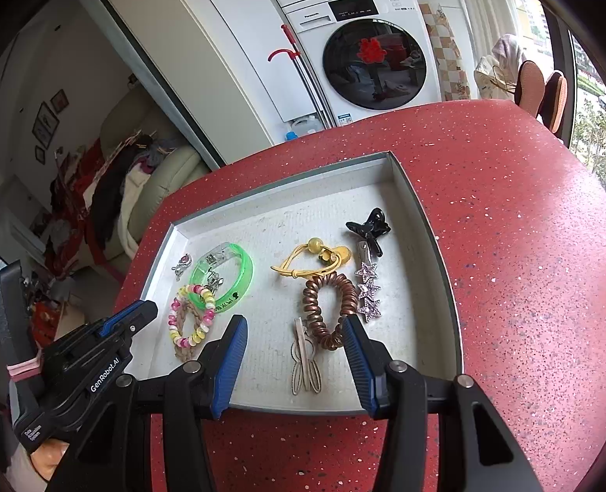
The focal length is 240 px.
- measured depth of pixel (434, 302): 6 inches
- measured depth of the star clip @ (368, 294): 6 inches
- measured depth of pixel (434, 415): 4 inches
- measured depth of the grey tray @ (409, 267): 7 inches
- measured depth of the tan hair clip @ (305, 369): 6 inches
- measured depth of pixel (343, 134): 13 inches
